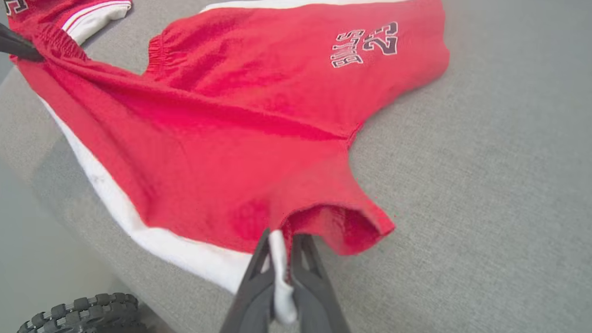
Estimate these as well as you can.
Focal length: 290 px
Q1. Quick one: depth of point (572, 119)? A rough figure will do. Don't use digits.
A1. twenty-four centimetres

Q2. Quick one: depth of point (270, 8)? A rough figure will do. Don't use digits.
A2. thirty-two centimetres

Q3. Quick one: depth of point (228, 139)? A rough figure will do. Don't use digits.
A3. twenty-four centimetres

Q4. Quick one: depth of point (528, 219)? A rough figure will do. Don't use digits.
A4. twenty-one centimetres

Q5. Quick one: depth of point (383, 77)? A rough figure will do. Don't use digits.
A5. twenty-six centimetres

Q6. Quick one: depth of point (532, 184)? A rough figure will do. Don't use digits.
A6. twenty-two centimetres

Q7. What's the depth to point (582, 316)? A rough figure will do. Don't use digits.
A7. eighteen centimetres

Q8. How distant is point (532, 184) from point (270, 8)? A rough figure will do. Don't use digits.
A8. twenty-nine centimetres

